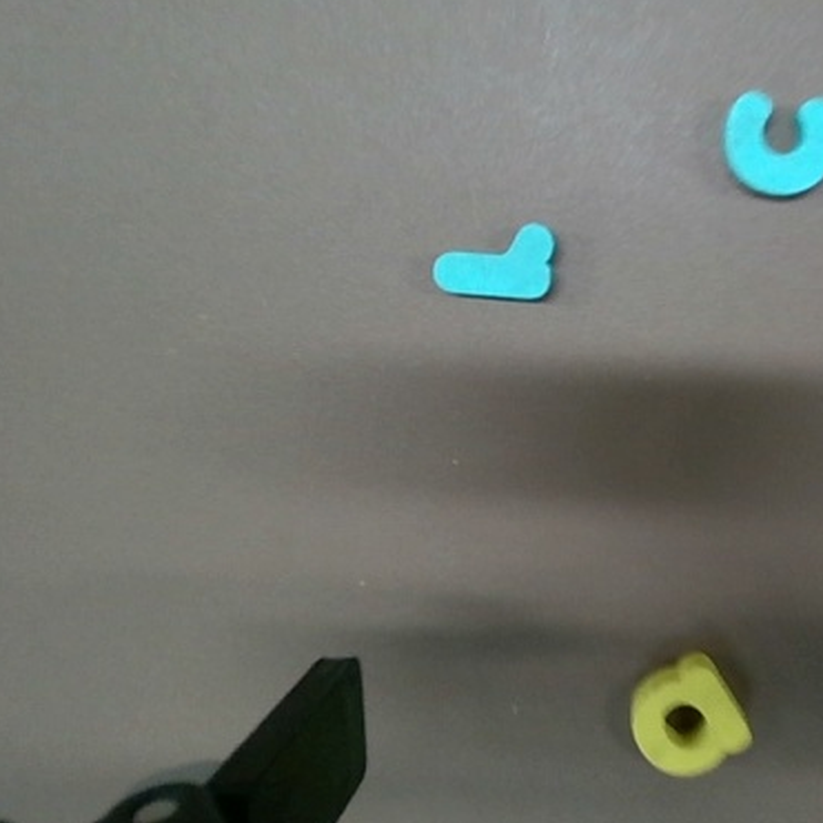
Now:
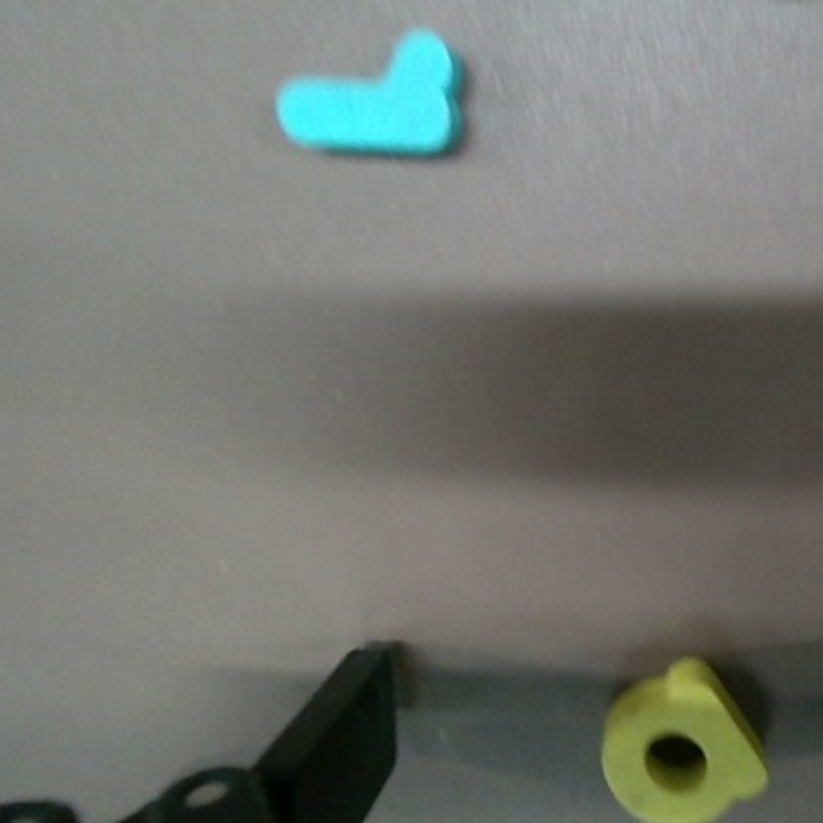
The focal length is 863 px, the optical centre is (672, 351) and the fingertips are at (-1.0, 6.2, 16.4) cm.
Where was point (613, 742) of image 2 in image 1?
[640, 709]
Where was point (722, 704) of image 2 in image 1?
[719, 682]
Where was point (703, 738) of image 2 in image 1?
[705, 707]
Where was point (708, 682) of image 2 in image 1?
[709, 667]
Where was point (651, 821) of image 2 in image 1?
[664, 768]
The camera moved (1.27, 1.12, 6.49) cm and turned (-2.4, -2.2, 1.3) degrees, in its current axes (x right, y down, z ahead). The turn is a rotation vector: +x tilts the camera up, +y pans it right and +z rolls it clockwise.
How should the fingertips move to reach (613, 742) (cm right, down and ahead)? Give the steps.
Same point in image 1: (640, 709)
Lens distortion: small
With the camera's turn undone = (640, 709) rotated by (2.4, 2.2, -1.3) degrees = (681, 667)
Parallax in y = 667 - 742 = -75 px
Pixels from centre = 667 - 351 = 316 px
Depth = (focal length · move down - pixels from centre · move ahead) / parallax = (863 · 1.12 - 316 · 6.49) / (-75) = (966.56 - 2050.84) / (-75) = -1084.28 / (-75) = 14.5 cm
Right of the camera = (x - centre x) · depth / focal length = (613 - 672) · 14.5 / 863 = -1.0 cm
Down from the camera = (y - centre y) · depth / focal length = (742 - 351) · 14.5 / 863 = 6.6 cm
Offset = (right, down, depth) - fingertips = (-1.0, 6.6, 14.5) - (-1.0, 6.2, 16.4) = (0.0, 0.4, -1.9) cm
Would closing now pinch that exact spot? yes
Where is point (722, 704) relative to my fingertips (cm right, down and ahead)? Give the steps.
Same point in image 1: (719, 682)
Lens distortion: small
With the camera's turn undone = (719, 682) rotated by (2.4, 2.2, -1.3) degrees = (758, 641)
Parallax in y = 641 - 704 = -63 px
Pixels from centre = 641 - 351 = 290 px
Depth = (focal length · move down - pixels from centre · move ahead) / parallax = (863 · 1.12 - 290 · 6.49) / (-63) = (966.56 - 1882.1) / (-63) = -915.54 / (-63) = 14.5 cm
Right of the camera = (x - centre x) · depth / focal length = (722 - 672) · 14.5 / 863 = 0.8 cm
Down from the camera = (y - centre y) · depth / focal length = (704 - 351) · 14.5 / 863 = 5.9 cm
Offset = (right, down, depth) - fingertips = (0.8, 5.9, 14.5) - (-1.0, 6.2, 16.4) = (1.8, -0.3, -1.9) cm
Would closing now pinch that exact spot? yes
